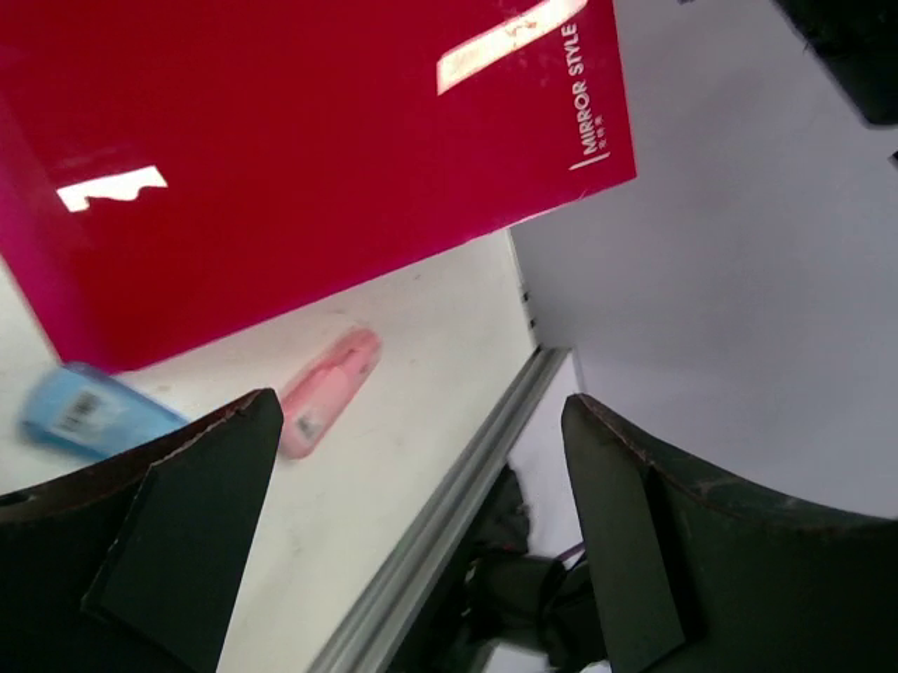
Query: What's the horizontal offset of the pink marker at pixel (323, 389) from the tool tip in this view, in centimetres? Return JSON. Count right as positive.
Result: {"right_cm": -5.1}
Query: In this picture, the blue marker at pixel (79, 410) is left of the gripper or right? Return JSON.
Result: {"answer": "left"}
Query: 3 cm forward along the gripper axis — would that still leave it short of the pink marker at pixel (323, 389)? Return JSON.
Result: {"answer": true}
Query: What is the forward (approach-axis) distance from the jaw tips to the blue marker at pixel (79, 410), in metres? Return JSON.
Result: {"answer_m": 0.015}
